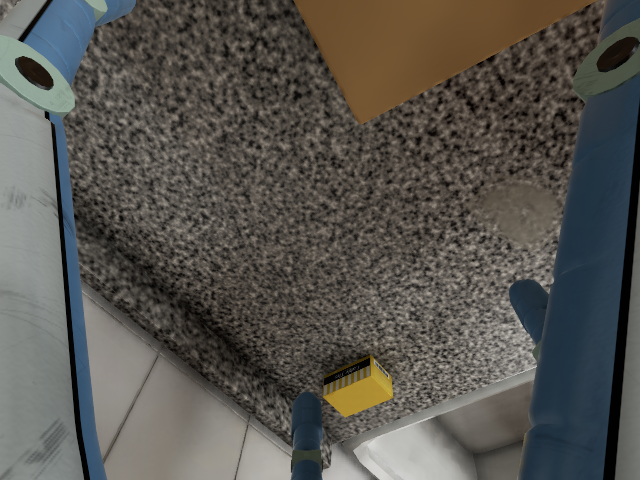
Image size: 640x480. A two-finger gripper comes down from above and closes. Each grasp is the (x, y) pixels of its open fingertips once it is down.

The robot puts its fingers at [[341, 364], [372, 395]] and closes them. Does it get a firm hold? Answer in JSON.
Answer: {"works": true}

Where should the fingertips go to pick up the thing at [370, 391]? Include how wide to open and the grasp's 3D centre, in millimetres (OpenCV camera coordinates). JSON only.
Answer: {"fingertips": [[322, 385], [371, 354]], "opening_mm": 90, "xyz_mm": [34, 168, 556]}

